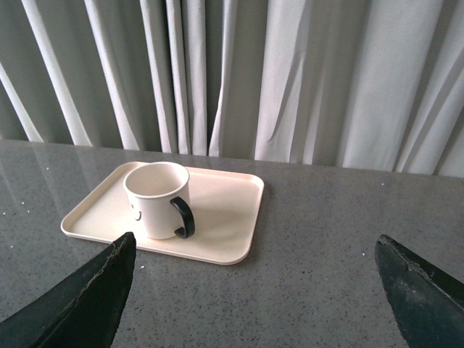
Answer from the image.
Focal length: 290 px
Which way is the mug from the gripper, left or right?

left

